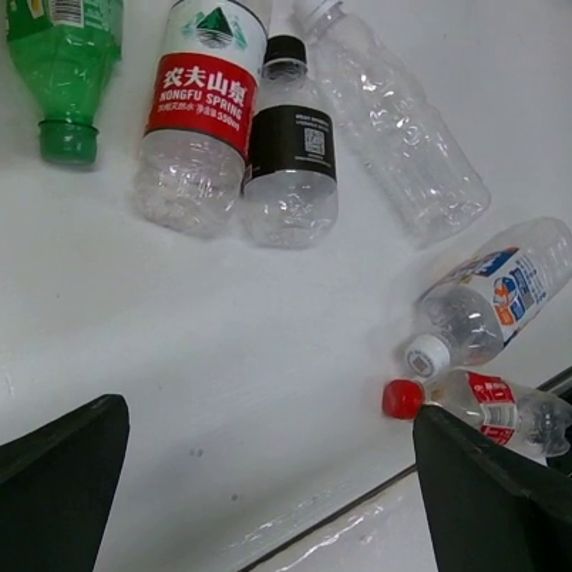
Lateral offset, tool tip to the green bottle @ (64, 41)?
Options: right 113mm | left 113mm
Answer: left 113mm
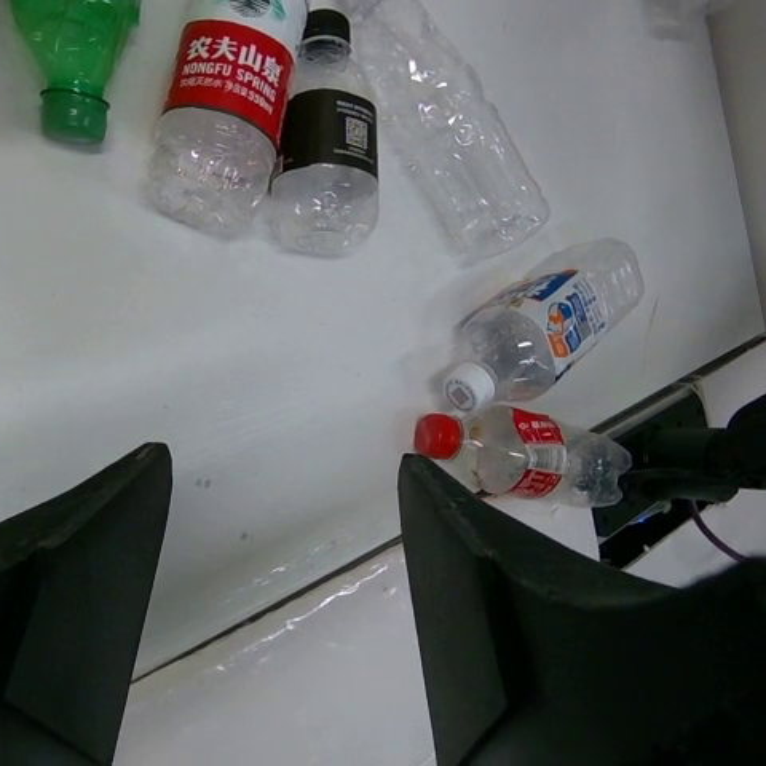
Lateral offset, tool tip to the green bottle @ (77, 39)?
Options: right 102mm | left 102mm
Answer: left 102mm
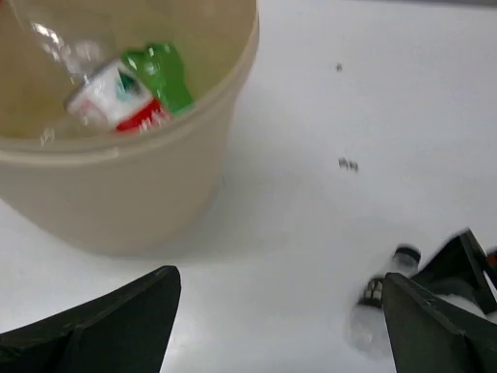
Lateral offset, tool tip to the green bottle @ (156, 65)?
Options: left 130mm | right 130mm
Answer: left 130mm
